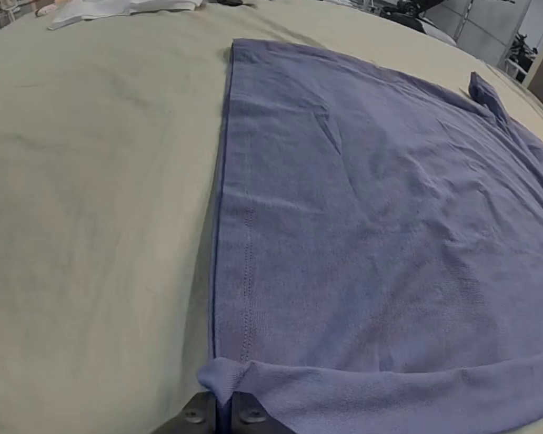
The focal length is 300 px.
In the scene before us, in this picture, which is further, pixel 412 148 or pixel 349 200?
pixel 412 148

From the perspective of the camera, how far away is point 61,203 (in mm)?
171

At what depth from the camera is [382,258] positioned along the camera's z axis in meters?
0.190

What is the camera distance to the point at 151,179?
0.641ft

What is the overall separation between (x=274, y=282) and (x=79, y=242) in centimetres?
12.1

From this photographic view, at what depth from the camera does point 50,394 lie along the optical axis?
0.100 metres

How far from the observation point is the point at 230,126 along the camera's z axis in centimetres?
24.7

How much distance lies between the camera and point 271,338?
14.3 centimetres

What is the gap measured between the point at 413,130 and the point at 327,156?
145 mm

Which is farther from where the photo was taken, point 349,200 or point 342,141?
point 342,141

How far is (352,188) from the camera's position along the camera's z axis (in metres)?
0.226

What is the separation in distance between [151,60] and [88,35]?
0.211m

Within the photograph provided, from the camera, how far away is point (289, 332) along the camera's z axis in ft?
0.483

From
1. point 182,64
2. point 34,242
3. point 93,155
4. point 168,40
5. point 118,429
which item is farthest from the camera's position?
point 168,40

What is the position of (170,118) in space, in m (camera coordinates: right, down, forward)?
(-0.085, -0.089, 0.244)

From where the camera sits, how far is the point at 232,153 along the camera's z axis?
22.4cm

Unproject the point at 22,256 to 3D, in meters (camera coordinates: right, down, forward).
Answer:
(-0.155, 0.019, 0.142)

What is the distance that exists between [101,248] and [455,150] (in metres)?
0.374

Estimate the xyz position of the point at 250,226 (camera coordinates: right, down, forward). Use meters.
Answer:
(-0.013, 0.006, 0.184)

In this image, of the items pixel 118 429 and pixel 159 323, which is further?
pixel 159 323

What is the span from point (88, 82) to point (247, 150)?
21.8cm

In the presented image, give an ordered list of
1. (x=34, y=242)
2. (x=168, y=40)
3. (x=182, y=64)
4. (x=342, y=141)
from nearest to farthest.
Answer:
(x=34, y=242)
(x=342, y=141)
(x=182, y=64)
(x=168, y=40)

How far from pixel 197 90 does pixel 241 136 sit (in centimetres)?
8.9
